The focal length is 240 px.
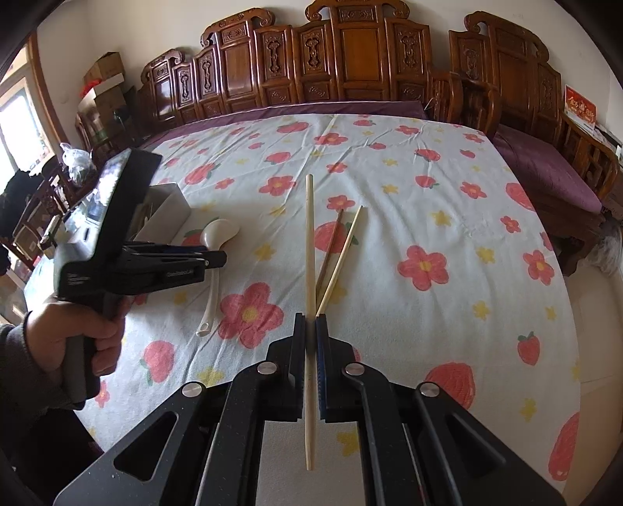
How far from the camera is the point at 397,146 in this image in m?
0.393

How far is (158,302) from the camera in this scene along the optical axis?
247 millimetres

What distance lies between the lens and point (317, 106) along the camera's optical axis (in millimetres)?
957

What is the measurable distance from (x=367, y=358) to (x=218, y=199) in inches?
12.55

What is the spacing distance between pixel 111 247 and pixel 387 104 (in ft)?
3.733

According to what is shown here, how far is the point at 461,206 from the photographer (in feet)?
0.903

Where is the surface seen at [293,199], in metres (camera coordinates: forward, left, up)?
(0.325, 0.023, 0.088)

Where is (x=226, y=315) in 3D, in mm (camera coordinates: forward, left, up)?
(226, 84, -53)

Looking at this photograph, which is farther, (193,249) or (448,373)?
(193,249)

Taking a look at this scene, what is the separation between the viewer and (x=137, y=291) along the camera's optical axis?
129 mm

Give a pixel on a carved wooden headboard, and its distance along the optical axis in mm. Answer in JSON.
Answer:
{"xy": [351, 58], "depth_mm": 845}

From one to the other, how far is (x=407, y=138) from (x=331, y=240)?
12.85 inches

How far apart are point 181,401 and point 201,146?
2.192ft

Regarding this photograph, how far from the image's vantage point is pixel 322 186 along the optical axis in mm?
335

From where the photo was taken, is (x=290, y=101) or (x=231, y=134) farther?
(x=290, y=101)

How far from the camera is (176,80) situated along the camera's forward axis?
1.118 metres

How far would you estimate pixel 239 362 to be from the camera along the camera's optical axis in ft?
0.636

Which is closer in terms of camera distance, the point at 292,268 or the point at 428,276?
the point at 428,276
